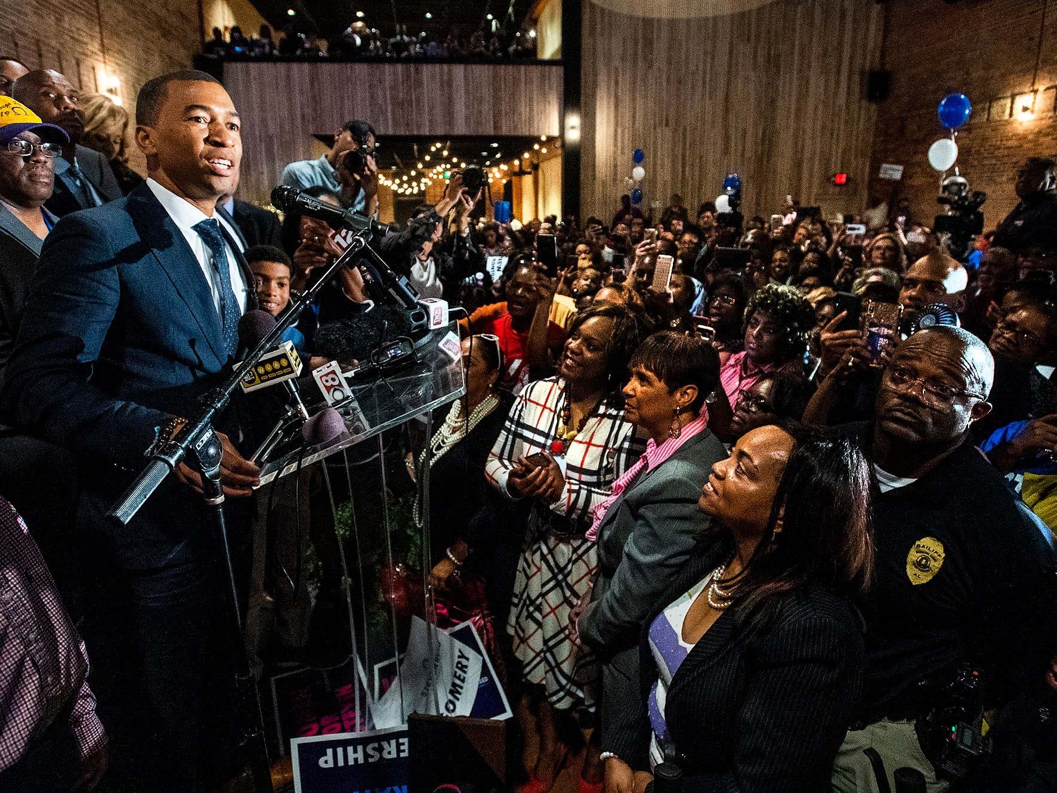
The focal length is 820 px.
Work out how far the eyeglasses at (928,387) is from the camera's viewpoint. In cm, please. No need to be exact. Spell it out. One hundred twenty centimetres
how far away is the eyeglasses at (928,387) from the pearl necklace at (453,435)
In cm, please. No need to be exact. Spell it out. Ninety-three centimetres
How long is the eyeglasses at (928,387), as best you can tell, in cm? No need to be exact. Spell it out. Fifteen centimetres
